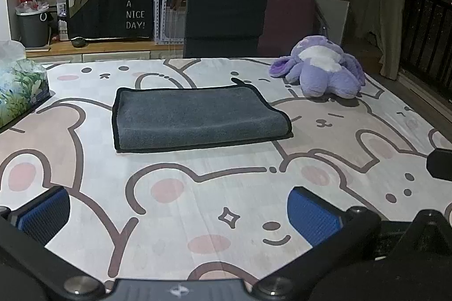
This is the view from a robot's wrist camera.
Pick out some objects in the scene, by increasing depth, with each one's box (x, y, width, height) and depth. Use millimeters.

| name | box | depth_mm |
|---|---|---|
| gray towel | [112, 79, 180, 73] | 569 |
| purple plush toy | [269, 35, 96, 64] | 693 |
| gray trash bin | [16, 11, 33, 37] | 2143 |

